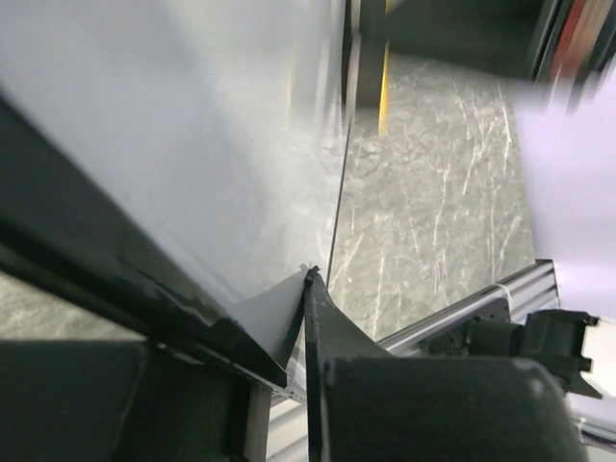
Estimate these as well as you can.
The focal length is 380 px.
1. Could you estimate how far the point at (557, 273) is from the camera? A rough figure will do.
Around 68 centimetres.
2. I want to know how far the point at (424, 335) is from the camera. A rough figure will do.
Around 45 centimetres.
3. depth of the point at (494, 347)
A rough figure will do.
Around 45 centimetres.
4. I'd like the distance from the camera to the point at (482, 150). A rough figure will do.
Around 56 centimetres.
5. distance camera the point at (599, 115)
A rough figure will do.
Around 58 centimetres.
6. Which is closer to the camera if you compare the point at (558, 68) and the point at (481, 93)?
The point at (558, 68).
